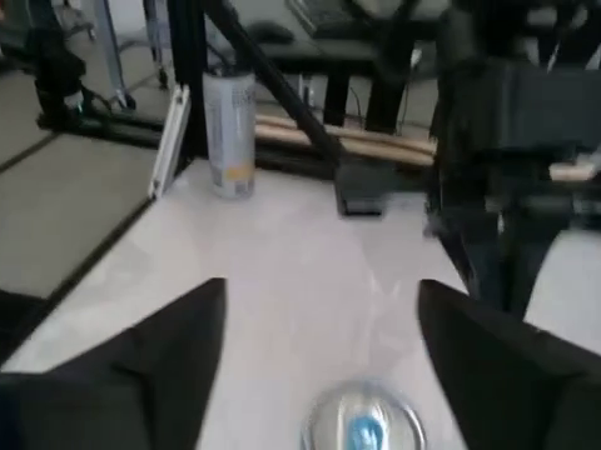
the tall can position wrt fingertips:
Left 7.6 centimeters, up 2.6 centimeters, forward 38.1 centimeters
